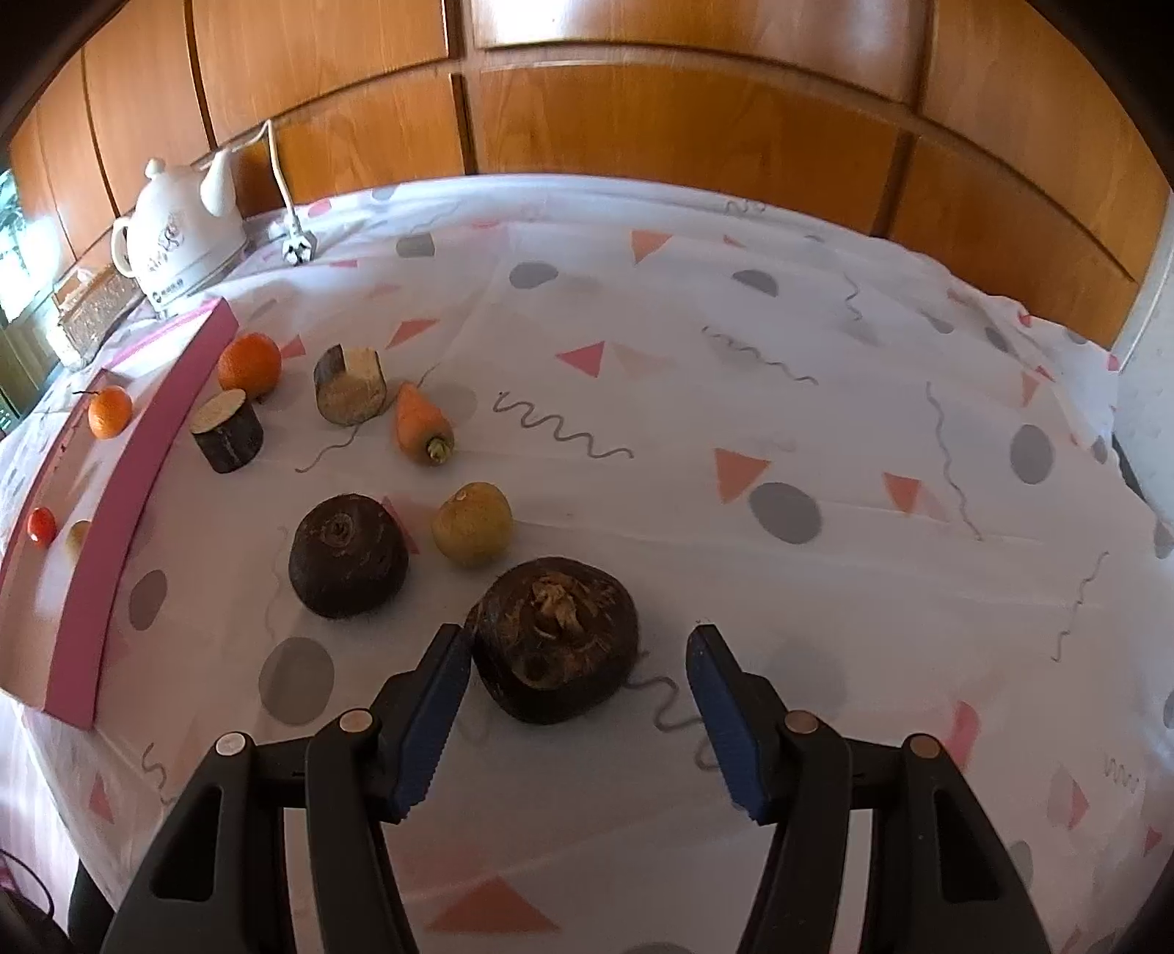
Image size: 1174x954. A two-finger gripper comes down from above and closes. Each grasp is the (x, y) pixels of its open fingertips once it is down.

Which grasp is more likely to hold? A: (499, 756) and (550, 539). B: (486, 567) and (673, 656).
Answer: A

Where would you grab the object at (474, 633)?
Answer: [[436, 659], [672, 622]]

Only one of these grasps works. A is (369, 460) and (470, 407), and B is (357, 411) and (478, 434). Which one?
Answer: A

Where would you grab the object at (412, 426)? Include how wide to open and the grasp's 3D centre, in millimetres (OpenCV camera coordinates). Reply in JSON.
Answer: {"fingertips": [[371, 451], [457, 404]], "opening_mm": 42, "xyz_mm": [-68, -35, 178]}

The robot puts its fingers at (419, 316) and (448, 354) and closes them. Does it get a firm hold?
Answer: No

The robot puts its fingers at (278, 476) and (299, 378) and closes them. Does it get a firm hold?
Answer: No

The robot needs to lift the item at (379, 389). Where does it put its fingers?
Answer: [[310, 415], [403, 375]]

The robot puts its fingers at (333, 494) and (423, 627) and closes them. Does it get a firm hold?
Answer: Yes

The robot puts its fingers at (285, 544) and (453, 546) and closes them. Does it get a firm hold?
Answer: No

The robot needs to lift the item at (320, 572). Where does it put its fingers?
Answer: [[346, 666], [388, 484]]

